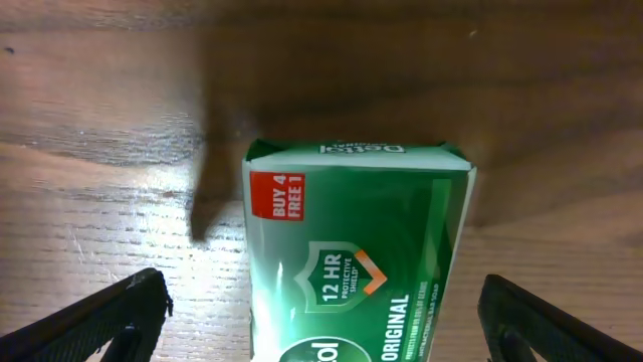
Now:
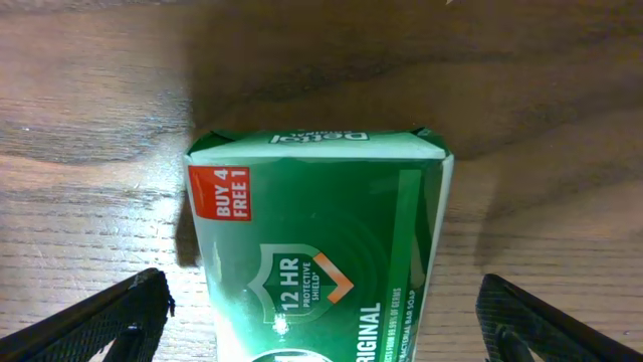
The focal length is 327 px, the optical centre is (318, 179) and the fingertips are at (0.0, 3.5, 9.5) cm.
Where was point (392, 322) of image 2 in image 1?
[417, 312]
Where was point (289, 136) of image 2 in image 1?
[332, 146]
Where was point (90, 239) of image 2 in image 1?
[130, 236]
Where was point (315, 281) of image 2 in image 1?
[354, 274]
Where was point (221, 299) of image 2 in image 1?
[266, 290]
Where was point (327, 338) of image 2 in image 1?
[359, 326]
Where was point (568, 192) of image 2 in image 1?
[567, 201]
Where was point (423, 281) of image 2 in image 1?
[445, 276]
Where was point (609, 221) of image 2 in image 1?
[602, 228]
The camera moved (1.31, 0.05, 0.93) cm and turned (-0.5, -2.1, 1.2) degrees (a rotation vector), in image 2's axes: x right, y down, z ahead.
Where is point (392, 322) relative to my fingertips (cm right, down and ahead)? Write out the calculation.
In image 1: (417, 312)
Lens distortion: small
Without the rotation = (417, 312) rotated by (0.5, 2.1, -1.2) degrees = (433, 308)
Parallax in x = 433 - 392 = 41 px
Pixels from centre = 433 - 318 = 115 px
Depth = (focal length * move right - pixels from centre * move ahead) / parallax = (327 * 1.31 - 115 * 0.93) / 41 = (428.37 - 106.95) / 41 = 321.42 / 41 = 7.8 cm
Right of the camera = (x - centre x) * depth / focal length = (392 - 318) * 7.8 / 327 = 1.8 cm
Down from the camera = (y - centre y) * depth / focal length = (322 - 179) * 7.8 / 327 = 3.4 cm
From the fingertips = (right, down, depth) - fingertips = (1.8, 3.4, 7.8) - (0.0, 3.5, 9.5) = (1.8, -0.1, -1.7) cm
Would closing now pinch that exact spot? yes
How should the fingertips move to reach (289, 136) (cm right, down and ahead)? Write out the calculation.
In image 1: (332, 146)
Lens distortion: small
Without the rotation = (332, 146) rotated by (0.5, 2.1, -1.2) degrees = (343, 143)
Parallax in x = 343 - 289 = 54 px
Pixels from centre = 343 - 318 = 25 px
Depth = (focal length * move right - pixels from centre * move ahead) / parallax = (327 * 1.31 - 25 * 0.93) / 54 = (428.37 - 23.25) / 54 = 405.12 / 54 = 7.5 cm
Right of the camera = (x - centre x) * depth / focal length = (289 - 318) * 7.5 / 327 = -0.7 cm
Down from the camera = (y - centre y) * depth / focal length = (136 - 179) * 7.5 / 327 = -1.0 cm
From the fingertips = (right, down, depth) - fingertips = (-0.7, -1.0, 7.5) - (0.0, 3.5, 9.5) = (-0.7, -4.5, -2.0) cm
Would closing now pinch that exact spot? no
